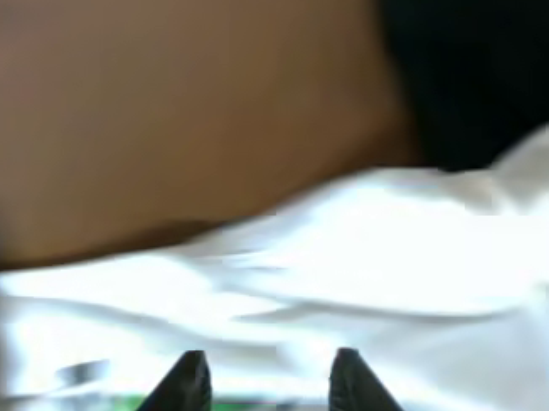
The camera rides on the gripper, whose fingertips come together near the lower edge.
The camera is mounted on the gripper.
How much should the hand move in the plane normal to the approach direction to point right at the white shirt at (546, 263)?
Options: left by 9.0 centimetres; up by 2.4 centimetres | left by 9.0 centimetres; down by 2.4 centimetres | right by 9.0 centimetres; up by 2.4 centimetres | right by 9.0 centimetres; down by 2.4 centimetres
right by 9.0 centimetres; down by 2.4 centimetres

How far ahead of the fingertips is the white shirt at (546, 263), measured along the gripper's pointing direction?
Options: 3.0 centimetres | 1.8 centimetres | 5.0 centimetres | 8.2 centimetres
8.2 centimetres

